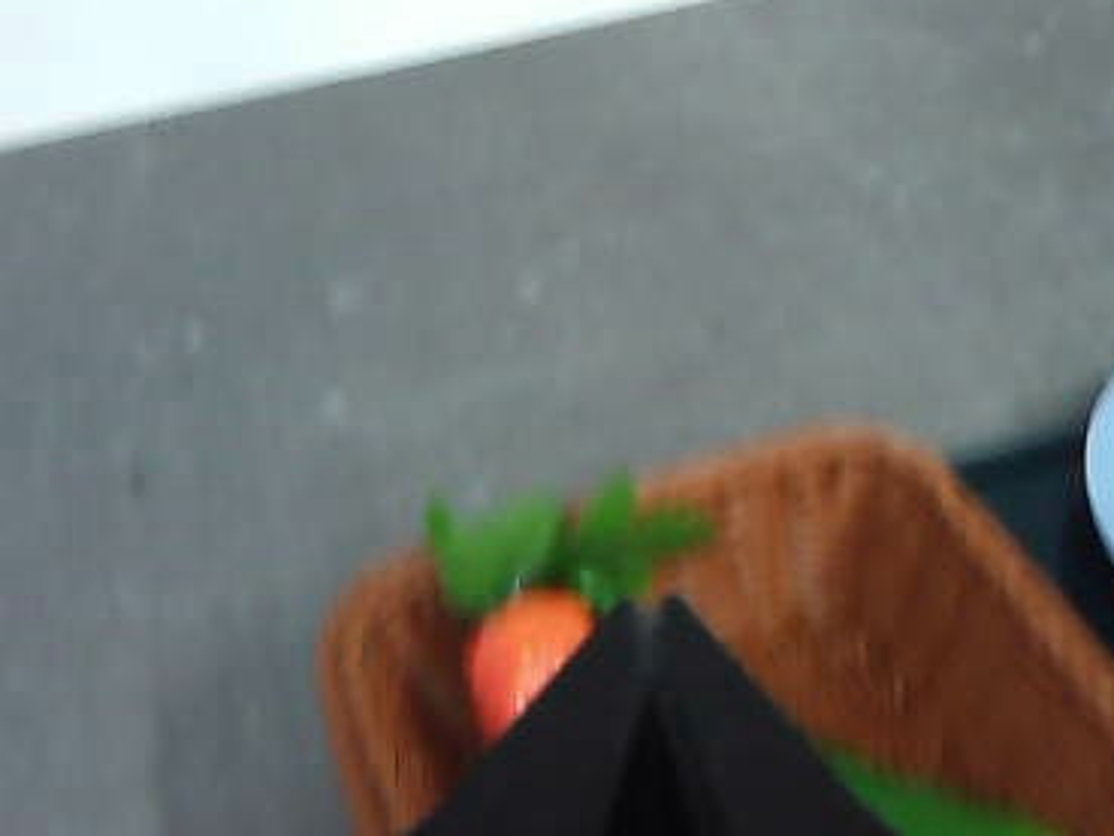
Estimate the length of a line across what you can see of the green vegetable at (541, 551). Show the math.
Actual size ≈ 8.2 cm
Endpoints: (438, 566), (710, 529)
Apparent size = √((710 − 438)² + (566 − 529)²) = 275 px
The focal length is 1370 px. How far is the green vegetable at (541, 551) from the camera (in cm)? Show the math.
Depth = focal length × actual size / apparent size = 1370 × 8.2 / 275 = 40.9 cm
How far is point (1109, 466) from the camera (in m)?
0.492
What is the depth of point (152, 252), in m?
0.655
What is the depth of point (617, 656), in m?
0.112
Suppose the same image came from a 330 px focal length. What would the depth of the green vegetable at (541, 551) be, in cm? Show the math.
Depth = focal length × actual size / apparent size = 330 × 8.2 / 275 = 9.8 cm
